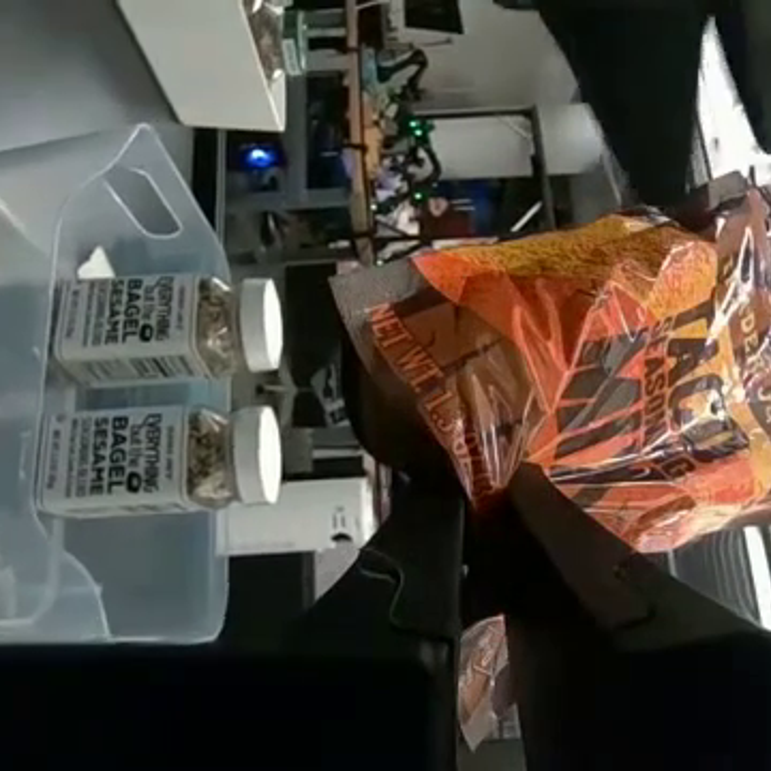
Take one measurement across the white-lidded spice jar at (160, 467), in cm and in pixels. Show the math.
Physical span ≈ 4.5 cm
Opposite edges: (160, 407), (160, 512)
Span in pixels = 512 − 407 = 105 px
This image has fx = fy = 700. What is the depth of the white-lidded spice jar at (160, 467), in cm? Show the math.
Depth = focal length × physical span ÷ span in pixels = 700 × 4.5 ÷ 105 = 30.0 cm
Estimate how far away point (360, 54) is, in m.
3.186
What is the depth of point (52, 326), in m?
0.318
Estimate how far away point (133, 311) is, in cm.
32.0
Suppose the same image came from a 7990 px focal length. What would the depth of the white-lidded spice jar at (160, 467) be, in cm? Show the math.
Depth = focal length × physical span ÷ span in pixels = 7990 × 4.5 ÷ 105 = 342.4 cm
